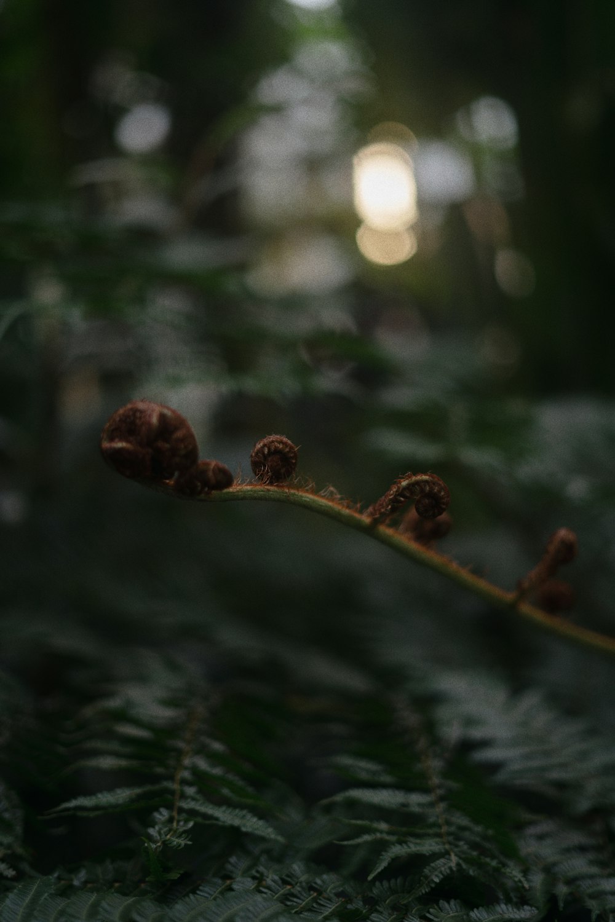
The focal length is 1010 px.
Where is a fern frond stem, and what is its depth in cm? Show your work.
Pixel: (184, 761)
Endpoints: (170, 835), (197, 704)
Apparent size = sqrt((197 - 170)^2 + (835 - 704)^2) = 134 px
Real size ≈ 10.8 cm
Depth = focal length * real size / apparent size = 1010 * 10.8 / 134 = 81.4 cm
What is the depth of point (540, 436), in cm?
114.2
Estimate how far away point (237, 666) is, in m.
1.119
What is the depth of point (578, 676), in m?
1.063
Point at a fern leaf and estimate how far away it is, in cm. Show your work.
Pixel: (110, 800)
Endpoints: (49, 811), (164, 788)
Apparent size = sqrt((164 - 49)^2 + (811 - 788)^2) = 117 px
Real size ≈ 8.4 cm
Depth = focal length * real size / apparent size = 1010 * 8.4 / 117 = 72.5 cm
